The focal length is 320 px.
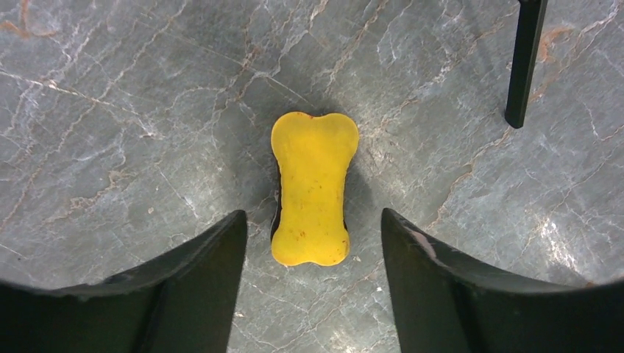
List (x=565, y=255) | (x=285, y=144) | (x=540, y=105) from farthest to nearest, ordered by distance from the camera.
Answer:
(x=565, y=255), (x=540, y=105), (x=285, y=144)

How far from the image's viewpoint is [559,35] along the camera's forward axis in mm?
149

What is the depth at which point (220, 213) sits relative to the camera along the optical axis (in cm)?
16.0

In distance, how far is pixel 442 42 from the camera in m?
0.146

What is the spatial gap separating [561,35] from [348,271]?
0.157 metres

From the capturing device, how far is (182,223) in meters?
0.160

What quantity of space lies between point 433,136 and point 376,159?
3.1cm

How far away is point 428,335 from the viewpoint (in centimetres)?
8.6

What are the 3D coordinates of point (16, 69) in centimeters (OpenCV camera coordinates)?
(-12.9, -4.6, 13.6)

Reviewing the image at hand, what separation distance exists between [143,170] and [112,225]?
0.110 ft

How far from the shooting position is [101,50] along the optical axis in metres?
0.136

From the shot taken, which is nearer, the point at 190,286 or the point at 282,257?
the point at 190,286

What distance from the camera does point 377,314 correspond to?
0.184 meters

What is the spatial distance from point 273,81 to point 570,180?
0.166 meters

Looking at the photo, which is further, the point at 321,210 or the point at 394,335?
the point at 394,335

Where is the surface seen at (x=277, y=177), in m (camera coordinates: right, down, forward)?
(-0.020, 0.000, 0.155)

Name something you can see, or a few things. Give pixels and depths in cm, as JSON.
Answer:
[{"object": "yellow bone-shaped eraser", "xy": [310, 187], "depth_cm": 14.1}]

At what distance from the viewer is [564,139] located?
0.537ft
